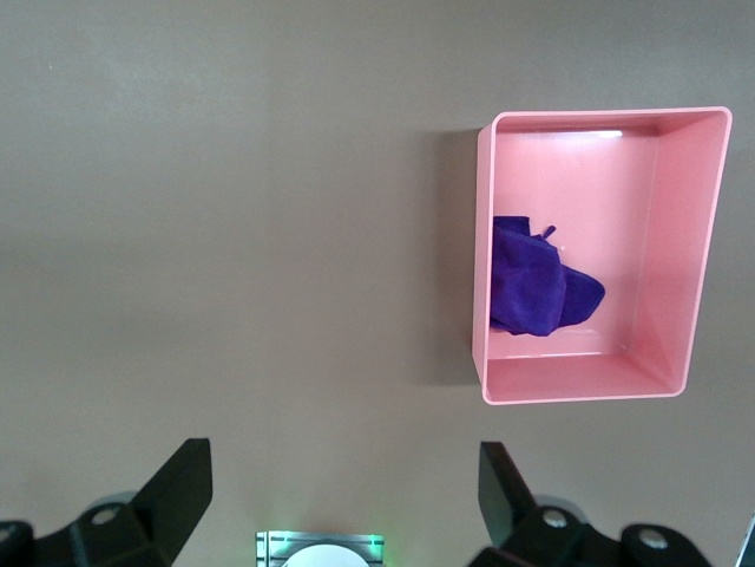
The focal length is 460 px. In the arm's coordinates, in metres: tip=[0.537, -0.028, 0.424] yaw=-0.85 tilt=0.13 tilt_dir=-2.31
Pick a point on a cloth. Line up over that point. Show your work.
Cloth: at (538, 286)
Where the gripper would land: (363, 248)
Gap right in the picture ≈ 0.211 m
Gap up in the picture ≈ -0.042 m
Picture right, in the arm's axes = (cos(yaw), sin(yaw)) = (cos(-0.85), sin(-0.85)) = (0.660, -0.751)
Picture up, in the arm's axes = (-sin(yaw), cos(yaw)) = (0.751, 0.660)
Move = gap right * picture right + gap up * picture up = 0.211 * (0.660, -0.751) + (-0.042) * (0.751, 0.660) = (0.108, -0.186) m
Goal = tip + move = (0.537, -0.028) + (0.108, -0.186) = (0.645, -0.214) m
Distance to move = sqrt(0.108^2 + (-0.186)^2) = 0.215 m
Lined up to begin with (within 0.02 m)? 0.215 >= 0.02, so no
